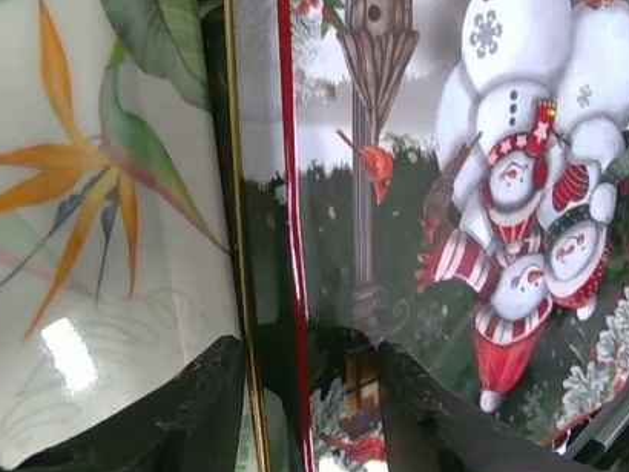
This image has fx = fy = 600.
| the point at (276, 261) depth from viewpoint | 13.0 cm |
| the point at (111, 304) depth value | 16.3 cm |
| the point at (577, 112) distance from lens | 18.1 cm |
